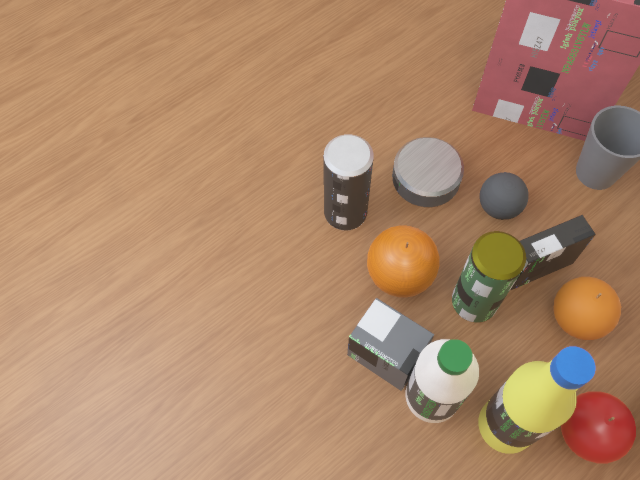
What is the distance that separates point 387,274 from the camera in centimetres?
76.3

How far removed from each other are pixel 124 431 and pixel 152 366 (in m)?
0.074

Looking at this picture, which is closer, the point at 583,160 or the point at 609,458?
the point at 609,458

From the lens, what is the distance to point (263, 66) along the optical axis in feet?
3.164

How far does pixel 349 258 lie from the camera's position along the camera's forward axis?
2.749 feet

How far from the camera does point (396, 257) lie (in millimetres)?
758

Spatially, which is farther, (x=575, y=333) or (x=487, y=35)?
(x=487, y=35)

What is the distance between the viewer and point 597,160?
0.820 meters

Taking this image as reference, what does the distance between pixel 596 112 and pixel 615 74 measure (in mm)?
70

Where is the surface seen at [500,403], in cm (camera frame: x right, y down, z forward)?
(16.8, 15.3, 65.7)

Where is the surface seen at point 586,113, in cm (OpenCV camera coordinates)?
(32.6, -15.5, 86.2)

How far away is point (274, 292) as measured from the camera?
0.820m

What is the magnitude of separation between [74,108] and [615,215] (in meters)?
0.706

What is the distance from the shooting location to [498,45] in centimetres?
81.2

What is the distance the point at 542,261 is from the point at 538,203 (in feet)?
0.415

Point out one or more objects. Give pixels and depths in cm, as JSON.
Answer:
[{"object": "box", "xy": [388, 343], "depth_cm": 72.3}, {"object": "cup", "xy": [616, 138], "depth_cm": 85.9}]

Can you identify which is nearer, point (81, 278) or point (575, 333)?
point (575, 333)

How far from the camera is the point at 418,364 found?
0.671 meters
